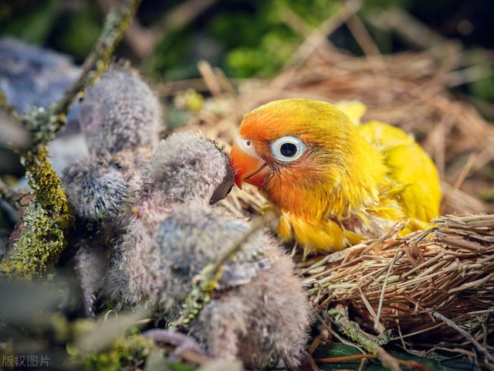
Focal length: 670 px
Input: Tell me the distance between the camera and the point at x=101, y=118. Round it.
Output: 26 cm
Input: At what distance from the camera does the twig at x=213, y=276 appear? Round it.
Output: 20 cm
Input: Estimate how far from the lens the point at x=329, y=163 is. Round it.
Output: 24 cm
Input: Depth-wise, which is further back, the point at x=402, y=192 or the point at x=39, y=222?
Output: The point at x=402, y=192
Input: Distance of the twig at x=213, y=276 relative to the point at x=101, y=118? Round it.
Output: 10 cm
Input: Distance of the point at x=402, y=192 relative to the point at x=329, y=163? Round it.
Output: 4 cm
